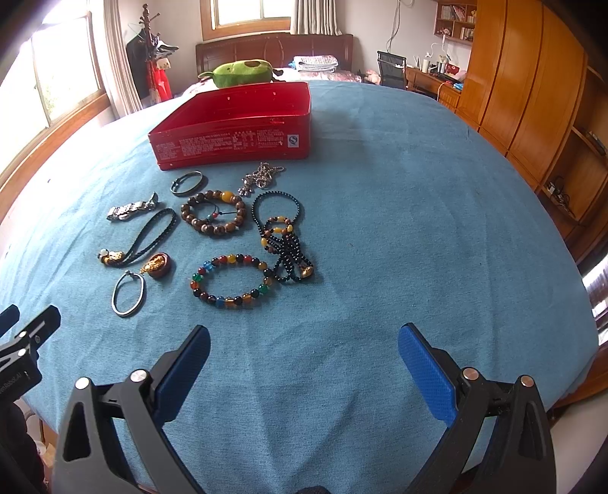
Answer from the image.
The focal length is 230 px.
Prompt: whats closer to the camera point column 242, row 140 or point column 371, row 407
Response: Point column 371, row 407.

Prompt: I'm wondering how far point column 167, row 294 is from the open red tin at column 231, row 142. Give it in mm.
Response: 217 millimetres.

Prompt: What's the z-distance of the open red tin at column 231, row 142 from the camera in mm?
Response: 284 millimetres.

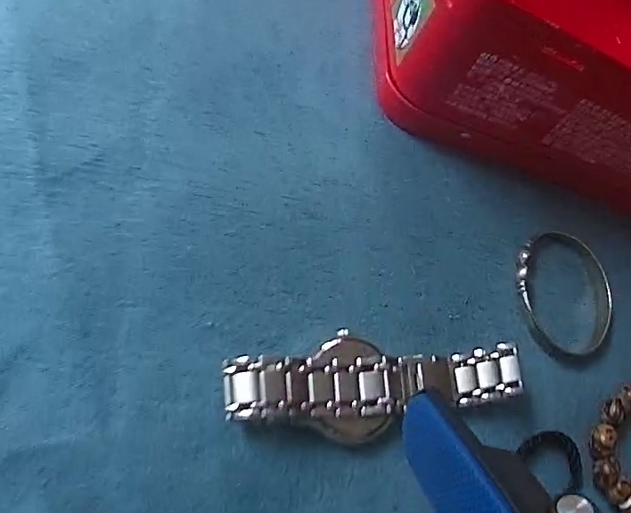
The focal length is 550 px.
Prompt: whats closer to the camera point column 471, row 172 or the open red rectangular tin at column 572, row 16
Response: Point column 471, row 172.

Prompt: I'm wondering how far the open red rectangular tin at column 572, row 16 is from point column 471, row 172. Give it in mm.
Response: 173 millimetres.

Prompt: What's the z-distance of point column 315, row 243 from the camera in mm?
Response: 168 millimetres.

